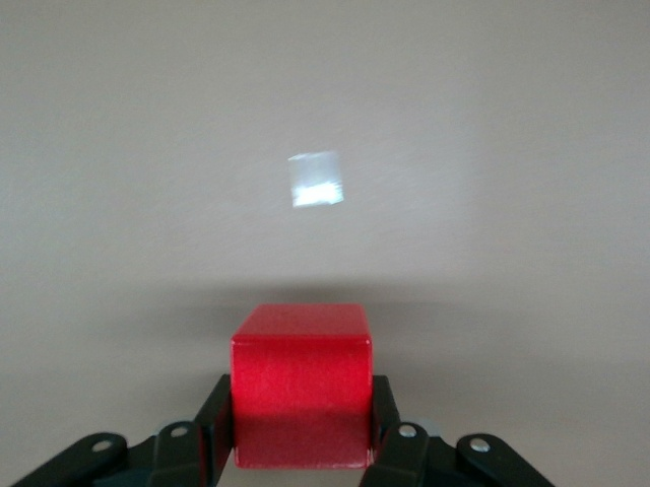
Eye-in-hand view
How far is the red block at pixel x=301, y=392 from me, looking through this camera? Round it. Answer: About 14 cm.
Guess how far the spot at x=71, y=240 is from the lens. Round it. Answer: About 22 cm.
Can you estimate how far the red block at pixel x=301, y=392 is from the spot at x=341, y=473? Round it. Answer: About 12 cm.
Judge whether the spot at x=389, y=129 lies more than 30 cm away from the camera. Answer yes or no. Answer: No.
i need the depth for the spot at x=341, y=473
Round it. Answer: About 23 cm.
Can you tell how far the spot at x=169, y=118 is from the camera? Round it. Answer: About 22 cm.
